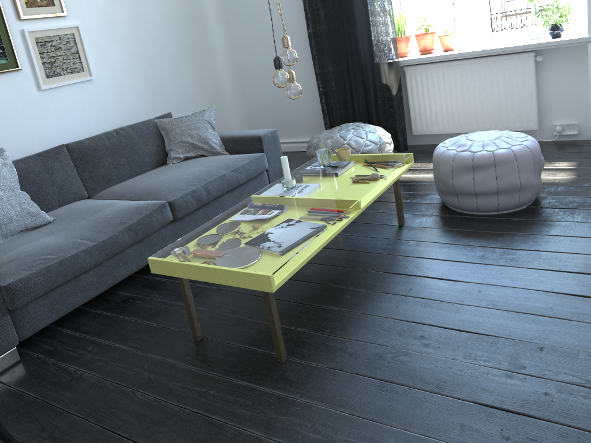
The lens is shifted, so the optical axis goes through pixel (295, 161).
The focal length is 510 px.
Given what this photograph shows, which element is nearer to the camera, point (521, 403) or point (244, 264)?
point (521, 403)

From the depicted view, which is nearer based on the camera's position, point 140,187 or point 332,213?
point 140,187

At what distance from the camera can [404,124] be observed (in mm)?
4264

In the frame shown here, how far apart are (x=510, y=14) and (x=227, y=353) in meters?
3.54

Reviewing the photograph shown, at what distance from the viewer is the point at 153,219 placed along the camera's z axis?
9.02ft

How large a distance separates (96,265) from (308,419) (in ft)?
4.56

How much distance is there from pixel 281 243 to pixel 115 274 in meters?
8.32

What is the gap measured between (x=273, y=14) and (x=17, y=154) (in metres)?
2.53

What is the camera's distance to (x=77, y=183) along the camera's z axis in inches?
127

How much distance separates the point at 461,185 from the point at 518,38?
6.56ft

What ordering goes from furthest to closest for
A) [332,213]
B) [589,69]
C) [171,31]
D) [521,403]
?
[332,213]
[171,31]
[589,69]
[521,403]

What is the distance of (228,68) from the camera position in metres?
5.09

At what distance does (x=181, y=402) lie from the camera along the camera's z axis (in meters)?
1.75

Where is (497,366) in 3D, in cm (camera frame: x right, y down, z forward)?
(66, 67, 165)

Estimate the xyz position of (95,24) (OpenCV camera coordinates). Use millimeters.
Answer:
(-1503, -1026, 3819)

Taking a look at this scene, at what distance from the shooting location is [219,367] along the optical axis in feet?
6.26

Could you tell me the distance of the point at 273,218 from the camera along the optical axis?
11121 millimetres

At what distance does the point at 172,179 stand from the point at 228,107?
2.00 m

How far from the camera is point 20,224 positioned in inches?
103

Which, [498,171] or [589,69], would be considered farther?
[589,69]

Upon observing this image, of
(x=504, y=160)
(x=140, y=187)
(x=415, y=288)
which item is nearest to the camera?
(x=415, y=288)

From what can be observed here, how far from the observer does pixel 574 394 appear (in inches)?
58.4

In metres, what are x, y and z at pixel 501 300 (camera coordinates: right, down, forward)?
(0.81, 0.55, 2.01)
